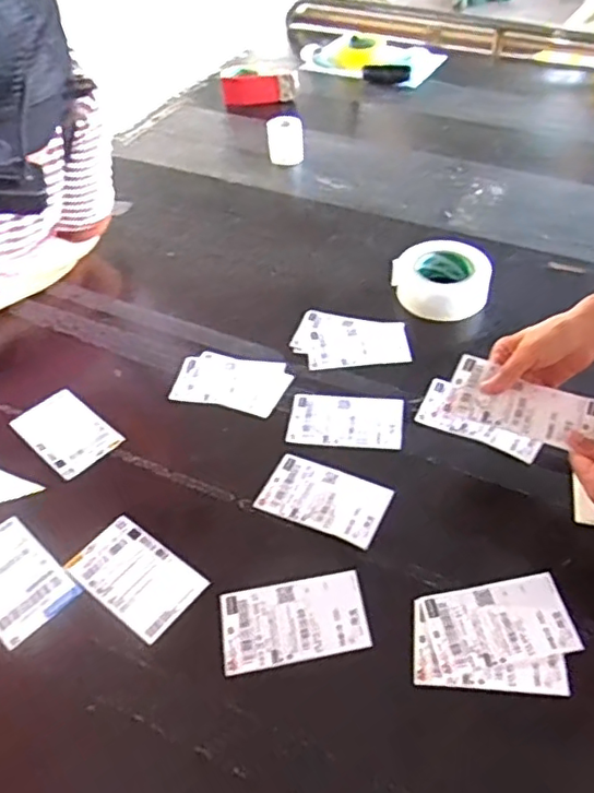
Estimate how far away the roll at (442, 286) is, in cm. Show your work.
Edges: (390, 281), (491, 281)
Actual size ≈ 16.8 cm
Size in pixels = 491 - 390 = 101 px
Focal length ≈ 650 px
Distance from the camera = focal length × actual size / size in pixels = 650 × 16.8 / 101 = 108.1 cm
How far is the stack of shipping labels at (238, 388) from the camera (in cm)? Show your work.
Edges: (178, 372), (285, 393)
Actual size ≈ 15.2 cm
Size in pixels = √((285 - 178)² + (393 - 372)²) = 109 px
Distance from the camera = focal length × actual size / size in pixels = 650 × 15.2 / 109 = 90.6 cm
